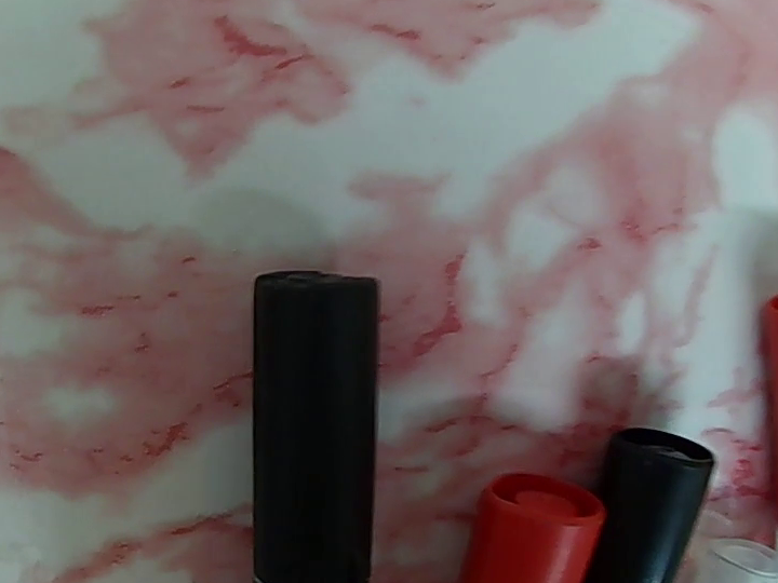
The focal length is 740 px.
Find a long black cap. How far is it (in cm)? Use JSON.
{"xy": [316, 320], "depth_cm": 8.0}
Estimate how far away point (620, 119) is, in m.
0.09
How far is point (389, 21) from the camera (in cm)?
8.5
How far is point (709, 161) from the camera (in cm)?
9.0
